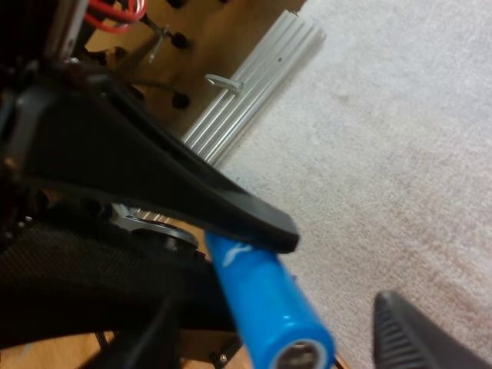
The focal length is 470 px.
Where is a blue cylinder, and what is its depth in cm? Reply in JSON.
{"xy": [275, 319], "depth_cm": 9.9}
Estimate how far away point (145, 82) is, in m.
2.05
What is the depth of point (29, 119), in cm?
10.8
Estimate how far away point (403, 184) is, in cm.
45.2
